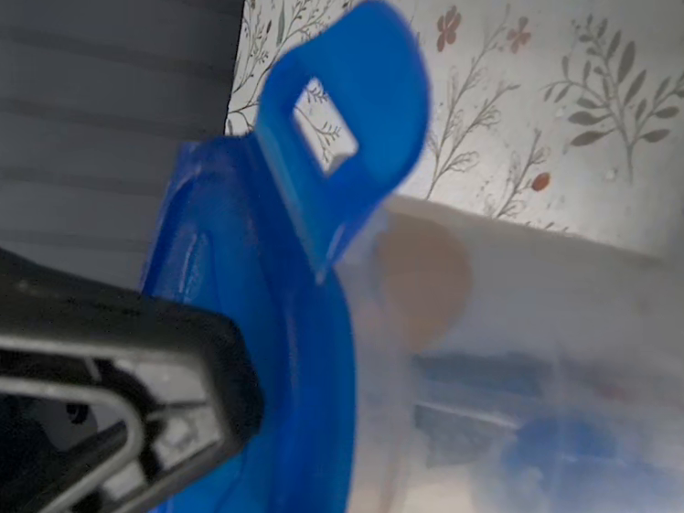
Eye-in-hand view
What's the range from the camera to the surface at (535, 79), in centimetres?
Somewhere near 24.5 cm.

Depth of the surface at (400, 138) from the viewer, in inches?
Somewhere near 3.0 in.

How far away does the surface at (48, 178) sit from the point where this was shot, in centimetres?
I'd estimate 54.9 cm.

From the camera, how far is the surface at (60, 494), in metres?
Close to 0.080 m.

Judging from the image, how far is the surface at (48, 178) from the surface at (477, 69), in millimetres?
Just about 432 mm.

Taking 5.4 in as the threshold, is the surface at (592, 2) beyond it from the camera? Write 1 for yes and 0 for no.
1

